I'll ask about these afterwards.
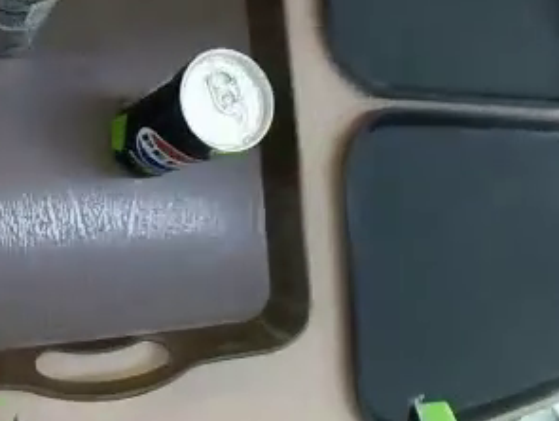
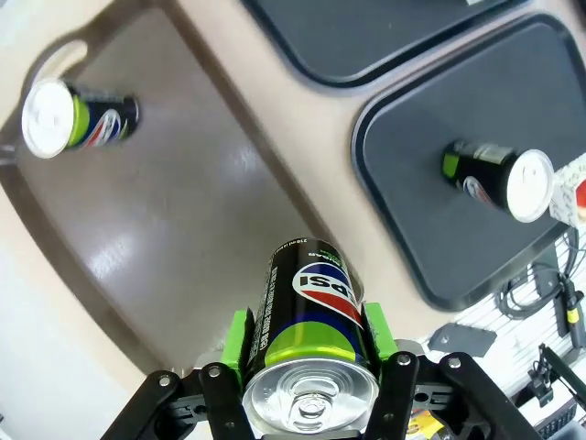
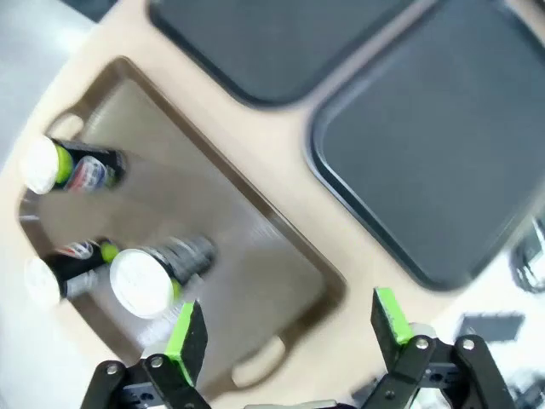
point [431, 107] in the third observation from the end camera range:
57.5 centimeters
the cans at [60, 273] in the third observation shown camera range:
23.1 centimeters
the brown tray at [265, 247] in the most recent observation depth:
32.0 centimeters
